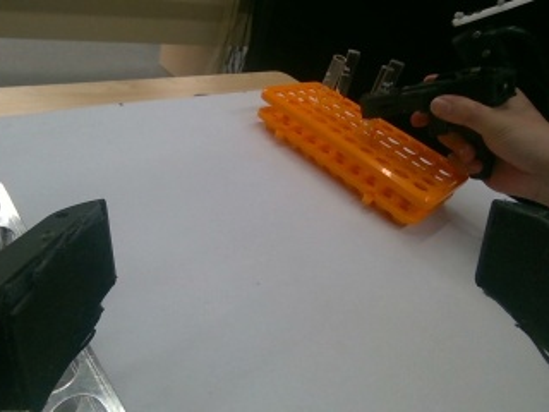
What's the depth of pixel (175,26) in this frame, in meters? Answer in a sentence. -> Relative to the camera, pixel (175,26) sits at a depth of 1.634 meters.
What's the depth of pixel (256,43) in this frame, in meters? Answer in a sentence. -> Relative to the camera, pixel (256,43) sits at a depth of 1.460 meters.
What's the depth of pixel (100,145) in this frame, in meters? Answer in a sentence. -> Relative to the camera, pixel (100,145) sits at a depth of 0.358 meters.
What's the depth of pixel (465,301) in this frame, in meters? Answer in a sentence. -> Relative to the camera, pixel (465,301) sits at a depth of 0.340 meters.
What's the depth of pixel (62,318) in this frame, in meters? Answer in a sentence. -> Relative to the camera, pixel (62,318) sits at a depth of 0.068 meters.
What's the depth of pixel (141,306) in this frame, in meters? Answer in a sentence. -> Relative to the camera, pixel (141,306) sits at a depth of 0.238 meters.
